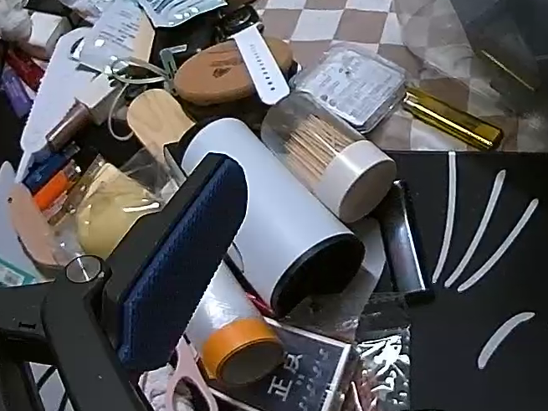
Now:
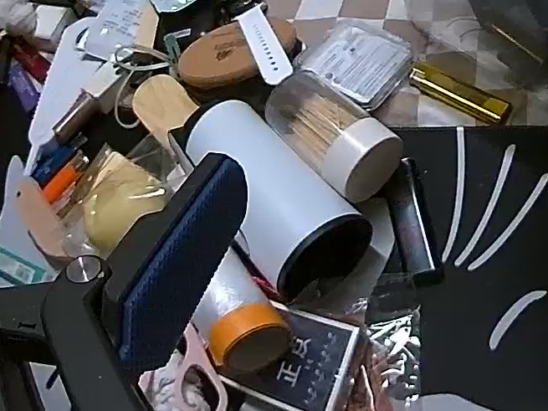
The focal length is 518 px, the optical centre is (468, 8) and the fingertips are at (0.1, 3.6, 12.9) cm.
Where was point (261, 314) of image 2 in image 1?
[255, 329]
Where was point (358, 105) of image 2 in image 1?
[353, 128]
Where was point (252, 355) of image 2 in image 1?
[244, 369]
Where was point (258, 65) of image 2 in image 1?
[255, 84]
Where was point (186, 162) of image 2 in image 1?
[181, 174]
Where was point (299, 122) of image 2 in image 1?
[294, 142]
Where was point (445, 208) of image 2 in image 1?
[436, 230]
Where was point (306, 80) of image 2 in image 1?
[302, 101]
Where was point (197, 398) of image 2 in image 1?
[187, 410]
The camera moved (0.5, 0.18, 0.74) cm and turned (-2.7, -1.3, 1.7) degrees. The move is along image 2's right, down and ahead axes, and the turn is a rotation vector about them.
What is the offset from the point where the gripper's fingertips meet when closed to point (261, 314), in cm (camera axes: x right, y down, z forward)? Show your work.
Same point in image 1: (255, 329)
Lens distortion: too large to triangulate
Estimated depth ≈ 20.3 cm
Right of the camera ≈ -9.9 cm
Down from the camera ≈ 14.7 cm
Offset = (right, down, depth) - fingertips = (-9.9, 14.7, 20.3) - (0.1, 3.6, 12.9) = (-10.0, 11.1, 7.4) cm
Between the fingers? no
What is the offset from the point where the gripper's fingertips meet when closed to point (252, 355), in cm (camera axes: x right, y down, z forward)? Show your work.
Same point in image 1: (244, 369)
Lens distortion: too large to triangulate
Estimated depth ≈ 20.0 cm
Right of the camera ≈ -10.9 cm
Down from the camera ≈ 17.4 cm
Offset = (right, down, depth) - fingertips = (-10.9, 17.4, 20.0) - (0.1, 3.6, 12.9) = (-11.0, 13.8, 7.1) cm
Between the fingers? no
